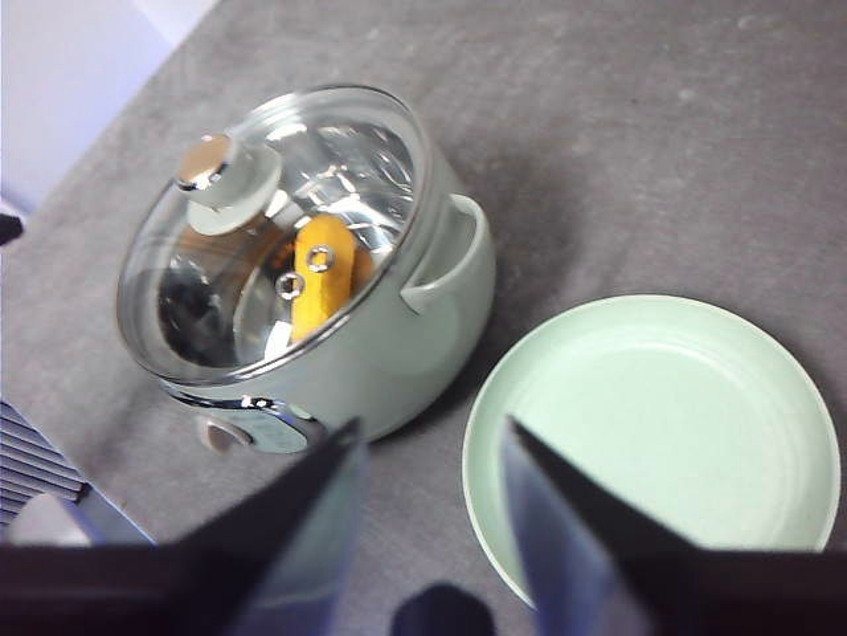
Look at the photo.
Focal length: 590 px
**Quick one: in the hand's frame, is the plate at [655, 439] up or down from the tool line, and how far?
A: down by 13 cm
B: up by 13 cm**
A

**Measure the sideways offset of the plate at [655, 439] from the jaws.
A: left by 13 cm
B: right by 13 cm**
B

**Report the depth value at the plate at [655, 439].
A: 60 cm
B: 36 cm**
B

